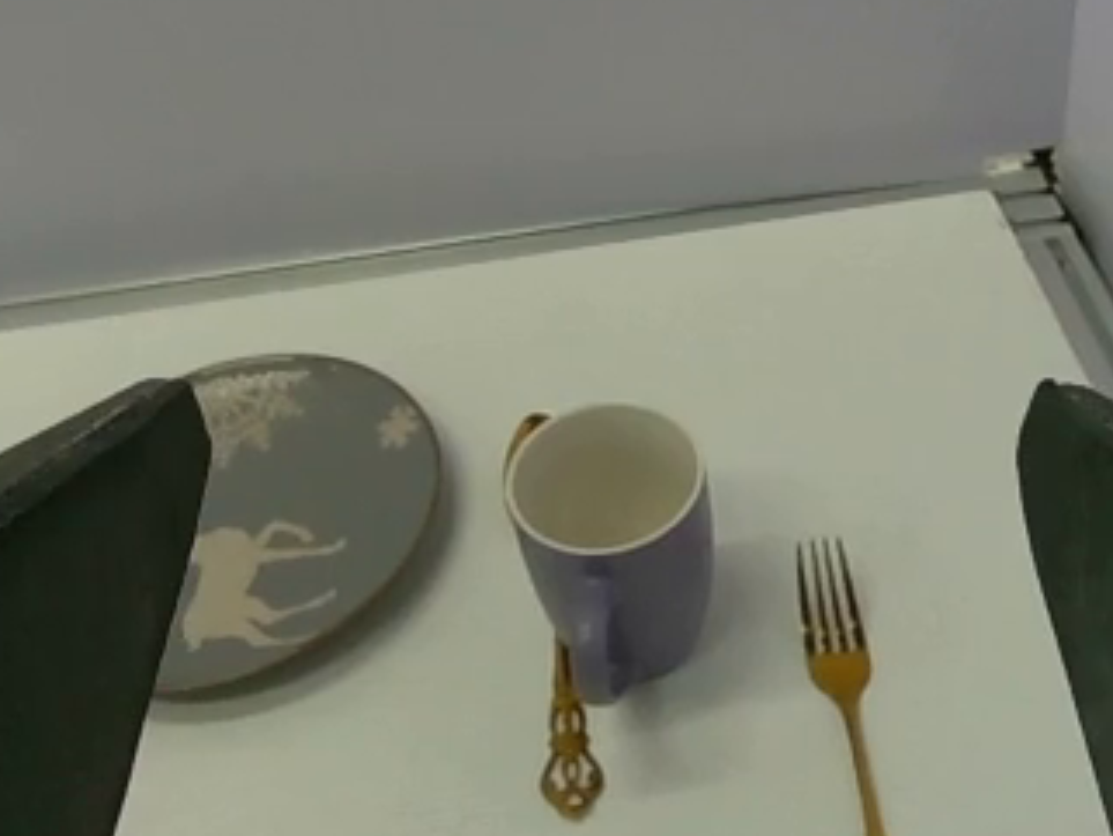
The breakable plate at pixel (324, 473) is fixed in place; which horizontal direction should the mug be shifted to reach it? left
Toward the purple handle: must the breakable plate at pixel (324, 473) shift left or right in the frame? right
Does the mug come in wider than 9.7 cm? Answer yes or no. No
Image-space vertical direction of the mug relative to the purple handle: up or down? up
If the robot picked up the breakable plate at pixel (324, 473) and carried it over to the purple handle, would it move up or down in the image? down
